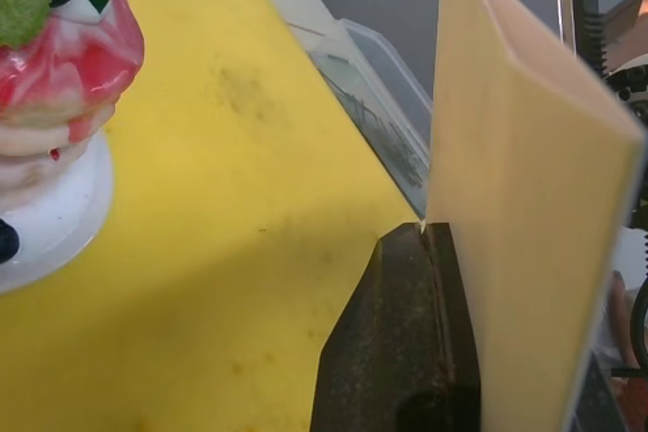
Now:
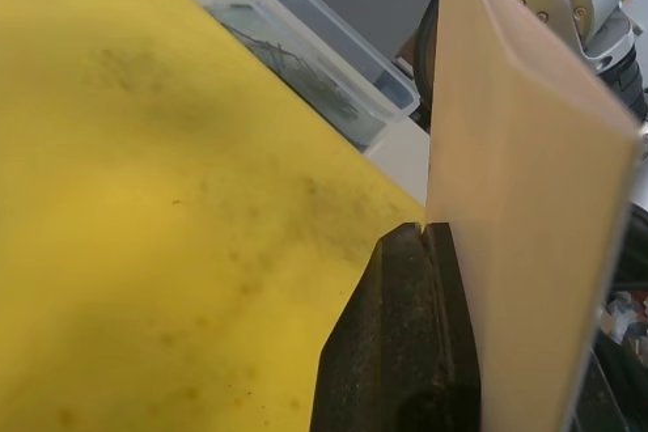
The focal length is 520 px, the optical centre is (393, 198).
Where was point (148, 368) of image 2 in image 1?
[217, 394]
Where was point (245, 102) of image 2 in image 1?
[329, 148]
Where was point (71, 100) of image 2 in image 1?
[189, 109]
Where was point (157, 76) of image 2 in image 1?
[261, 105]
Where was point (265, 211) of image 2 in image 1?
[335, 258]
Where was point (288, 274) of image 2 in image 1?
hidden
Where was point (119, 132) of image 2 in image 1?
[223, 150]
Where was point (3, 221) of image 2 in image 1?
[116, 210]
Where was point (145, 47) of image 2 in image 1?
[255, 76]
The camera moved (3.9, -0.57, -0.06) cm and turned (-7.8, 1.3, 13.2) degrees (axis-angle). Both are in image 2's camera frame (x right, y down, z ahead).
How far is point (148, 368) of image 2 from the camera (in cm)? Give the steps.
Same point in image 1: (217, 394)
Lens distortion: small
Corrected for the turn = (217, 394) rotated by (7.8, -1.3, -13.2) degrees = (252, 353)
Disparity in x = 252 - 148 = 104 px
Pixels from centre = 252 - 393 = -141 px
Depth = (focal length * move right - pixels from centre * move ahead) / disparity = (520 * 3.9 - (-141) * (-0.06)) / 104 = (2028 - 8.46) / 104 = 2019.54 / 104 = 19.4 cm
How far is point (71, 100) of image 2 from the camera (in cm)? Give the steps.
Same point in image 1: (189, 109)
Lens distortion: small
Corrected for the turn = (189, 109) rotated by (7.8, -1.3, -13.2) degrees = (146, 86)
Disparity in x = 146 - 71 = 75 px
Pixels from centre = 146 - 393 = -247 px
Depth = (focal length * move right - pixels from centre * move ahead) / disparity = (520 * 3.9 - (-247) * (-0.06)) / 75 = (2028 - 14.82) / 75 = 2013.18 / 75 = 26.8 cm
